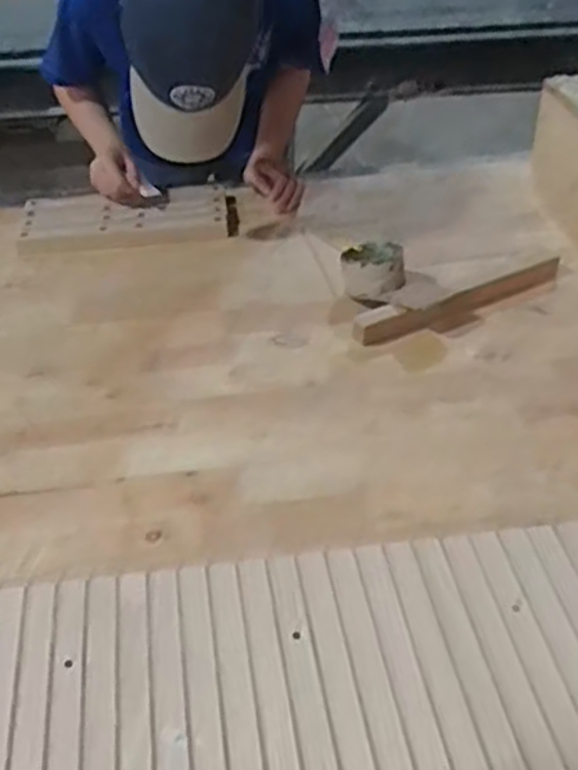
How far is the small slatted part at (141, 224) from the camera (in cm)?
128.2
